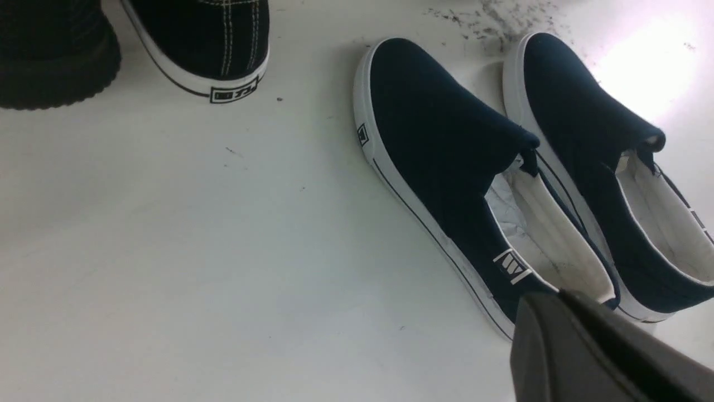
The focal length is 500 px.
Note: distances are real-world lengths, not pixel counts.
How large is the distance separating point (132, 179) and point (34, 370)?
133 mm

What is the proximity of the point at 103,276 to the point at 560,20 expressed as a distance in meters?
0.52

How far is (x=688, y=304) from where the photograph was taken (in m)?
0.37

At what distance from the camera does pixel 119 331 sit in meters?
0.31

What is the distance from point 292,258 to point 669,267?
270mm

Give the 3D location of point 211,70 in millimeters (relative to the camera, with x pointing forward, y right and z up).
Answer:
(286, -84, 78)

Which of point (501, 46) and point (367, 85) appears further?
point (501, 46)

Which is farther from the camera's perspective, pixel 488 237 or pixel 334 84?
pixel 334 84

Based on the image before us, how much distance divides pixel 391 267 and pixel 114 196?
0.660 feet

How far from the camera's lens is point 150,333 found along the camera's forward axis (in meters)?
0.32

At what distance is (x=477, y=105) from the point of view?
37.5 cm

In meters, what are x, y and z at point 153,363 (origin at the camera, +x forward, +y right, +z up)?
(0.309, -0.126, -0.096)

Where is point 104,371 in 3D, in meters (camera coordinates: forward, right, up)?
(0.300, -0.152, -0.097)

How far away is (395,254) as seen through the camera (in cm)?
38.5

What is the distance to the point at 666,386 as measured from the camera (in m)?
0.08

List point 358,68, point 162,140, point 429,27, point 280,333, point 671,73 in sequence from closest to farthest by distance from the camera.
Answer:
point 280,333 < point 162,140 < point 358,68 < point 429,27 < point 671,73

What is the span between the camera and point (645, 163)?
40.6 cm

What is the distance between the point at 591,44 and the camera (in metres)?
0.56

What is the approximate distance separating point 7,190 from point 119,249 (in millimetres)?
81

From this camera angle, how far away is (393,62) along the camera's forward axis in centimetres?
40.5

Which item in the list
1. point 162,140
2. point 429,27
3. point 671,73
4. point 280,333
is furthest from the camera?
point 671,73

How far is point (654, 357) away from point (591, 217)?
34.1 cm

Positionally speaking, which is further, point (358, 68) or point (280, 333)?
point (358, 68)
